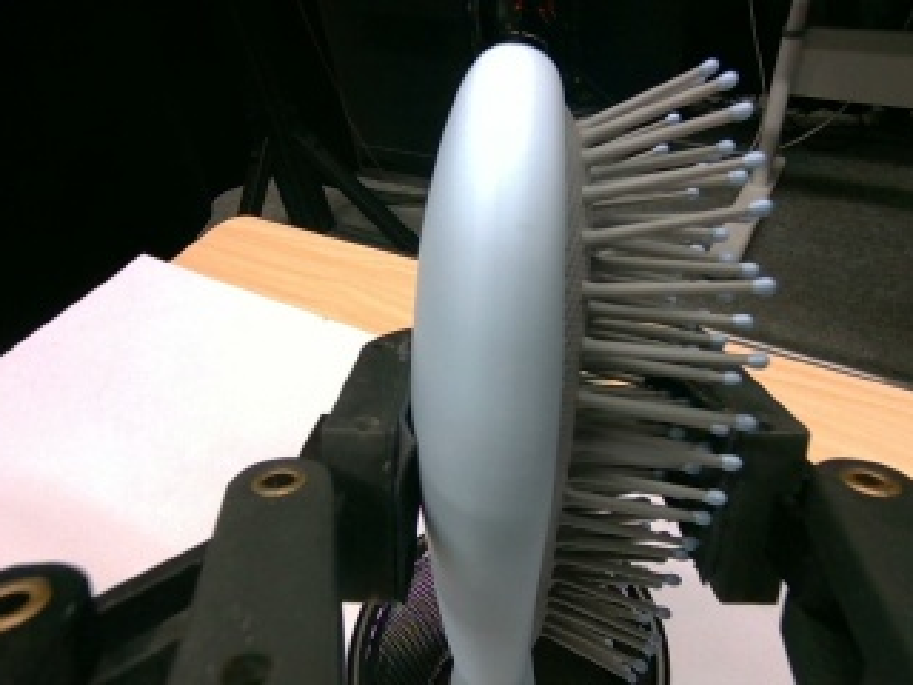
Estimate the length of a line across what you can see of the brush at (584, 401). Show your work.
Actual span: about 8.4 cm
Edges: (563, 647), (611, 109)
Span in pixels = sqrt((611 - 563)^2 + (647 - 109)^2) = 540 px
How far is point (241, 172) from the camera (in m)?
1.517
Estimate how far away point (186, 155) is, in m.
1.333
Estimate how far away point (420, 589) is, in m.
0.202
